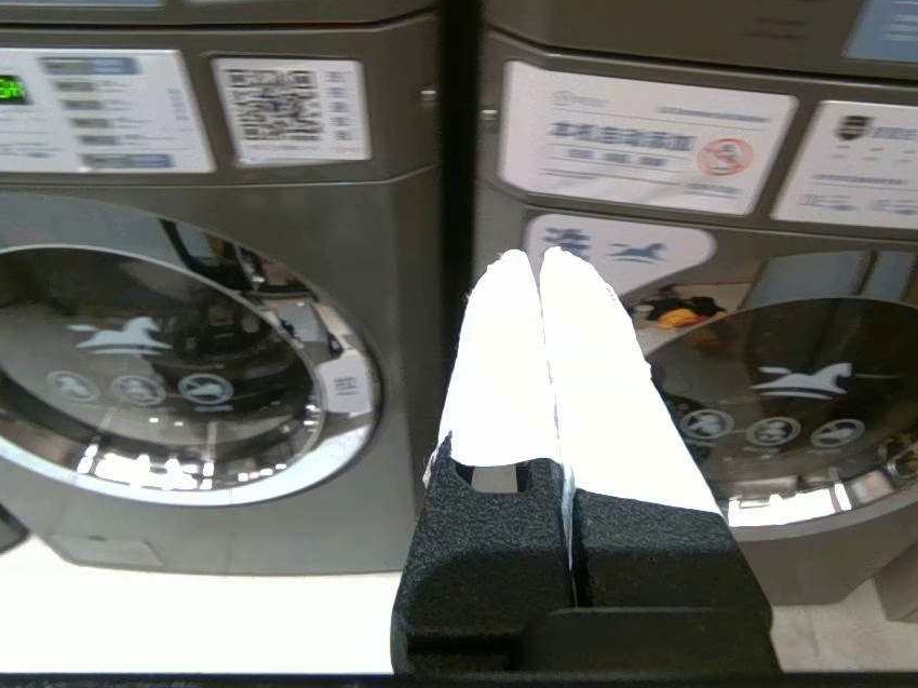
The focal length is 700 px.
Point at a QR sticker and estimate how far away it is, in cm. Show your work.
Pixel: (291, 97)
Edge pixels: (226, 112), (364, 105)
Span in pixels = √((364 - 226)² + (112 - 105)²) = 138 px
True span ≈ 10.2 cm
Distance from the camera = focal length · true span / span in pixels = 700 · 10.2 / 138 = 51.7 cm
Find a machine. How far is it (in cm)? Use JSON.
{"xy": [844, 157], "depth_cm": 49.5}
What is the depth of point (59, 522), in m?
1.043
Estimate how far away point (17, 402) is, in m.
0.815
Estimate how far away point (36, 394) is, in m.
0.807
